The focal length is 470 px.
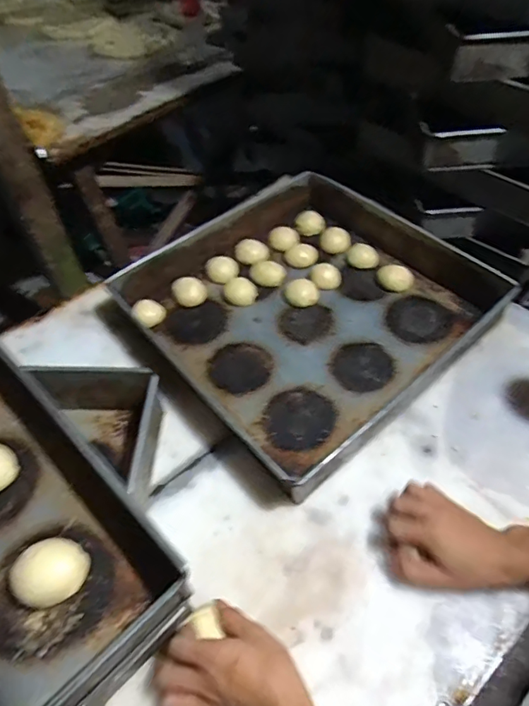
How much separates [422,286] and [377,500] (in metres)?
0.343

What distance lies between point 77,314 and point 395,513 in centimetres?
53.7

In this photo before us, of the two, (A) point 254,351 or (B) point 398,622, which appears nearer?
(B) point 398,622

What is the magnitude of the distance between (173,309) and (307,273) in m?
0.217

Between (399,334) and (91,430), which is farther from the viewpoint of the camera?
(399,334)

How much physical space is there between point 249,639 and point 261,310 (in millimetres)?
442

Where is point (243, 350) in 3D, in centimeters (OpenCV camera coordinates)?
(-3.0, -0.3, 67.2)

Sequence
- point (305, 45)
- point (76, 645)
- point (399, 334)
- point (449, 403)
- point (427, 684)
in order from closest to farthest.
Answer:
point (76, 645), point (427, 684), point (449, 403), point (399, 334), point (305, 45)

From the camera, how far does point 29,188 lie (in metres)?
1.175

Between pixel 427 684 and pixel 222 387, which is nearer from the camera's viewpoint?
pixel 427 684

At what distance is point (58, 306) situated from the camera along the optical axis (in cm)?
74.3

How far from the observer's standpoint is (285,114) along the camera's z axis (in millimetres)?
1211

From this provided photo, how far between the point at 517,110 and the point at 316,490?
65.2 cm

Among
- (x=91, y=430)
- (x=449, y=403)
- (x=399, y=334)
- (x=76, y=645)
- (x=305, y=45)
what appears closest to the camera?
(x=76, y=645)

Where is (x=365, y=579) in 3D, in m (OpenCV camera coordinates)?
(0.104, 0.233, 0.478)

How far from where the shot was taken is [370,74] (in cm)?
84.7

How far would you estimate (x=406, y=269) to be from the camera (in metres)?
0.716

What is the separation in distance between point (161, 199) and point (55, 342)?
130.2 centimetres

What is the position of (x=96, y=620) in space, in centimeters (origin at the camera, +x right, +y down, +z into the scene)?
(-12.2, 19.5, 34.3)

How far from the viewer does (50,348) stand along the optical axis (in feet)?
2.268

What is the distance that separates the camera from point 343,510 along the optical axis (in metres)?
0.523

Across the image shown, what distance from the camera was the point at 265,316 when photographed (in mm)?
707

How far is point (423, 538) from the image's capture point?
1.490ft
